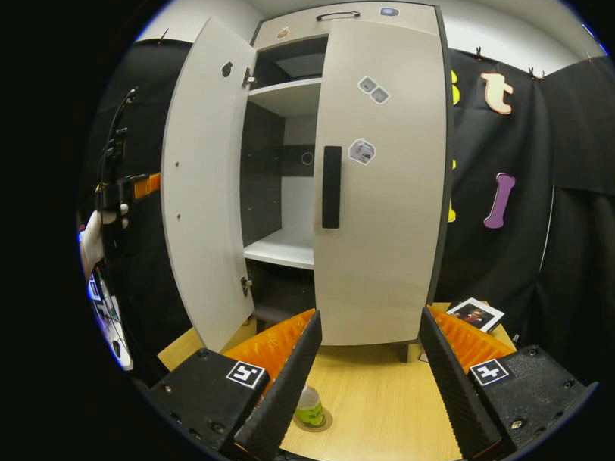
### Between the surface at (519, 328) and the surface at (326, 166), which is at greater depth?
the surface at (519, 328)

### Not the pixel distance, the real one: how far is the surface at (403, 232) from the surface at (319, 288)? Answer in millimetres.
roughly 211 mm

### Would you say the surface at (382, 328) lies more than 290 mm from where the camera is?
yes

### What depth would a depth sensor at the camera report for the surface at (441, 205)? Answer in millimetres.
roughly 370 mm

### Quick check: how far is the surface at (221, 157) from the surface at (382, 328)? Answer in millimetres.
roughly 591 mm

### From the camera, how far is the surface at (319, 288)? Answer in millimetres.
roughly 458 mm

